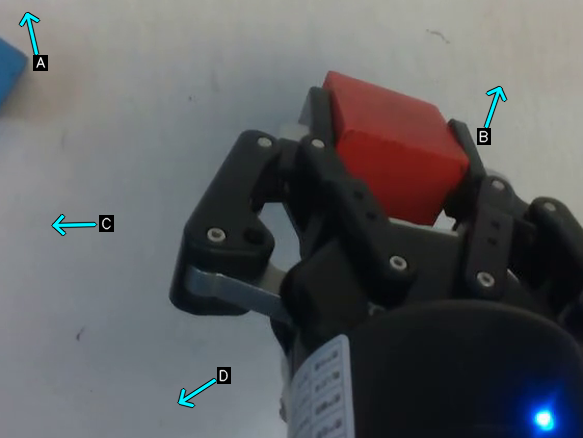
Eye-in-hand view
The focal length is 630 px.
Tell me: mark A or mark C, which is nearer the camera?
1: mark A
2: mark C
1: mark A
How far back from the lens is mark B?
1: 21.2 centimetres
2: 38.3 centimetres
2: 38.3 centimetres
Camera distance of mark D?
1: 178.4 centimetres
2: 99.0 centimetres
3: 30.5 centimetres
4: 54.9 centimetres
4: 54.9 centimetres
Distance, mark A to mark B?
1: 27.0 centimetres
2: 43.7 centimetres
1: 27.0 centimetres
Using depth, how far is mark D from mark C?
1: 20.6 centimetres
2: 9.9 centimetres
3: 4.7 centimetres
1: 20.6 centimetres
